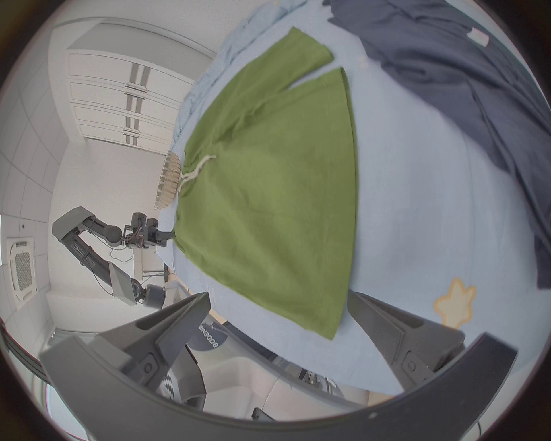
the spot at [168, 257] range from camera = 58.5 centimetres
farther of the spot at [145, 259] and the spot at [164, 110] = the spot at [145, 259]
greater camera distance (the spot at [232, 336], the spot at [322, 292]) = the spot at [232, 336]
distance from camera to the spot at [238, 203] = 20.5 centimetres
